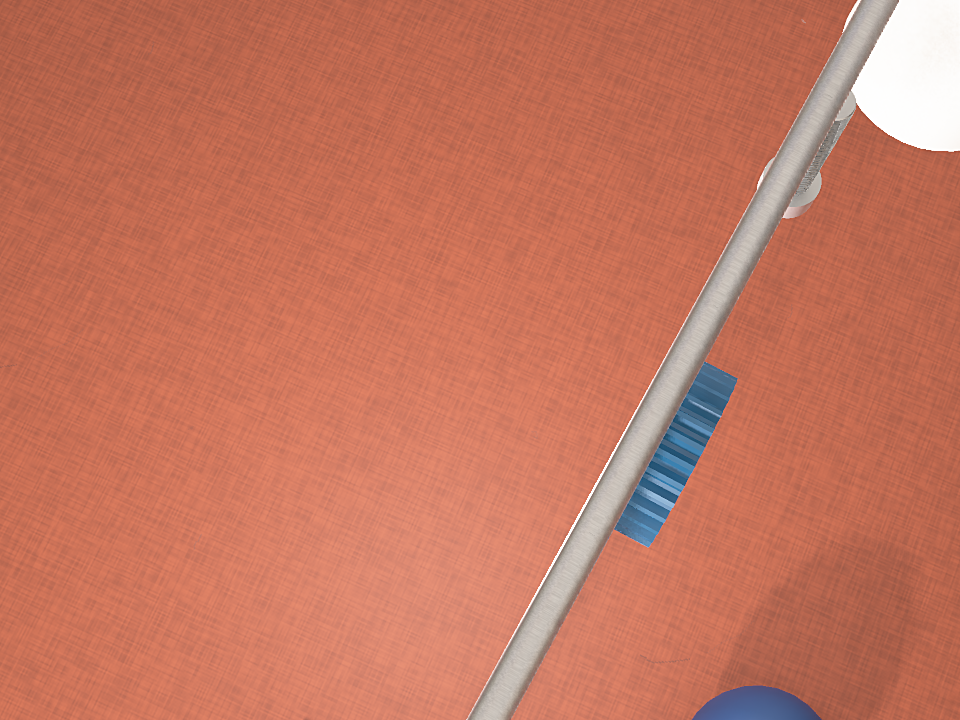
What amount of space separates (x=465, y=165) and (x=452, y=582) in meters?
0.226

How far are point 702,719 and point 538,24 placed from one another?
1.276ft

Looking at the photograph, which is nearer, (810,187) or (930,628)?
(810,187)

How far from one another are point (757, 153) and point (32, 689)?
1.543 feet

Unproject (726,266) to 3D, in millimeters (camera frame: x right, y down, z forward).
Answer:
(59, -22, 367)

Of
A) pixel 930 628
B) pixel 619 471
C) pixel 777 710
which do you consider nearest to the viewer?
pixel 619 471

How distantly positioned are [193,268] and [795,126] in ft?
1.617

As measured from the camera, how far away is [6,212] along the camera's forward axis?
82.0 centimetres

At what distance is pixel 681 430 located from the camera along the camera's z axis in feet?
1.221

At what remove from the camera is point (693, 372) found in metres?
0.361

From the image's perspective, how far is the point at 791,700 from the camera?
705 mm

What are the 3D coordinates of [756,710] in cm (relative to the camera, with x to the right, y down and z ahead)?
(12.6, 15.9, 69.5)

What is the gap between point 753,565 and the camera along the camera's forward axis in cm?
77.6

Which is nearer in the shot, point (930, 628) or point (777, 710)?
point (777, 710)

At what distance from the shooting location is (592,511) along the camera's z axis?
13.82 inches

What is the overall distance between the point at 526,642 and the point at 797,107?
563 millimetres

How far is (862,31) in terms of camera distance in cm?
38.3

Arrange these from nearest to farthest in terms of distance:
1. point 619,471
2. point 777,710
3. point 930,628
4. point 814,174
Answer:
point 619,471, point 814,174, point 777,710, point 930,628

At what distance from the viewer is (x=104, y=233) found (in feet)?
2.684

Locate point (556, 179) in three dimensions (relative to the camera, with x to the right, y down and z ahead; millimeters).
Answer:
(41, -98, 829)

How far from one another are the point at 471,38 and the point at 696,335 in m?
0.521

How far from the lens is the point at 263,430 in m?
0.791

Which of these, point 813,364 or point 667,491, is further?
point 813,364
